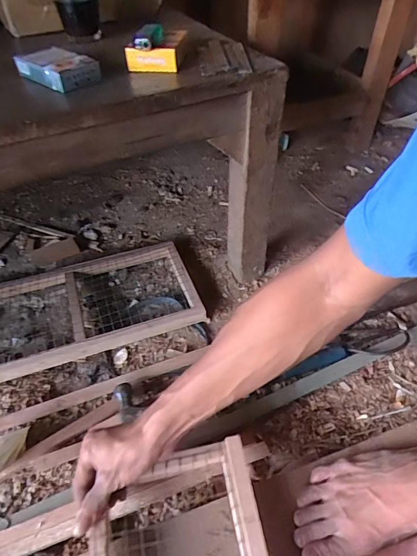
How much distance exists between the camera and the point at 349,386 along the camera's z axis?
0.55 meters

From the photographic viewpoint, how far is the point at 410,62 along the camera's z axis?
0.87 m

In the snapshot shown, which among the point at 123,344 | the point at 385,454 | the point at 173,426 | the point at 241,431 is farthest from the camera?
the point at 123,344

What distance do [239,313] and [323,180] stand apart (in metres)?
0.65

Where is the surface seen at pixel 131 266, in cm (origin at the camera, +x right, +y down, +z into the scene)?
(-15.0, -2.3, 75.4)

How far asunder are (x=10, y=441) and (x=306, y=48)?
3.664ft

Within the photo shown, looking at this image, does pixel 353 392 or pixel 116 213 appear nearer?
pixel 353 392

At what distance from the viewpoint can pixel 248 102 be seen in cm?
46.5

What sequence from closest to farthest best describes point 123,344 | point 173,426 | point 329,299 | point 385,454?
point 329,299, point 173,426, point 385,454, point 123,344

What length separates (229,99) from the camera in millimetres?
452

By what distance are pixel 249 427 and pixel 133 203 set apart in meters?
0.58

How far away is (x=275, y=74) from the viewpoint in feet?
1.50

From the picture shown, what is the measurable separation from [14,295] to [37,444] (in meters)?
0.28

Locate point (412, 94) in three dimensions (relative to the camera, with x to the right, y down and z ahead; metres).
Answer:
(0.498, -0.449, 0.946)

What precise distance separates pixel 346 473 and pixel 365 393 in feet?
0.49

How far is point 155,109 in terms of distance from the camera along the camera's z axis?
42.2 cm

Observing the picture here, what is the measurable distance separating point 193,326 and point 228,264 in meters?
0.14

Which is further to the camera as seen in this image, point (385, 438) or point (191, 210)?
point (191, 210)

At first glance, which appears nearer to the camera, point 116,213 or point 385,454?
point 385,454

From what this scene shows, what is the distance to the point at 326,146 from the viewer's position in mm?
991

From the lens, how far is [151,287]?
28.36 inches

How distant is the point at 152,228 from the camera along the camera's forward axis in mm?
834

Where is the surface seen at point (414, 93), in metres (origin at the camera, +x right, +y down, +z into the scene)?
(0.502, -0.452, 0.943)
